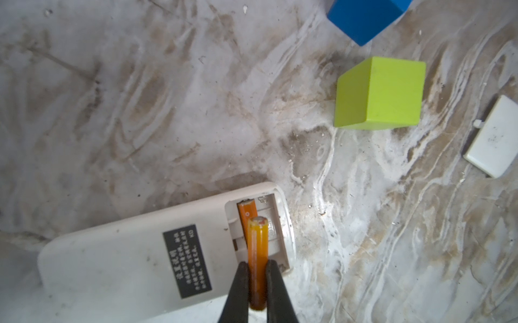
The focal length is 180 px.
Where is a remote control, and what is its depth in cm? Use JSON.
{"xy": [126, 257], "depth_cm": 9.5}
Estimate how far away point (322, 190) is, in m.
0.12
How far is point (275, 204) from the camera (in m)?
0.10
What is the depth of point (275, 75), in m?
0.11
